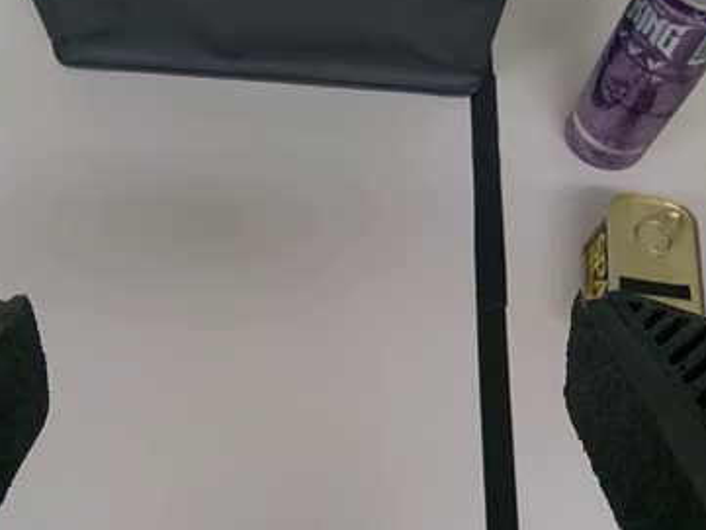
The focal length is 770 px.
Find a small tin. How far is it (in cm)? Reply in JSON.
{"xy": [644, 249], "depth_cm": 44.8}
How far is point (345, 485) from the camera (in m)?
0.421
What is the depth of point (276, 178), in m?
0.500
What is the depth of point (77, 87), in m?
0.519
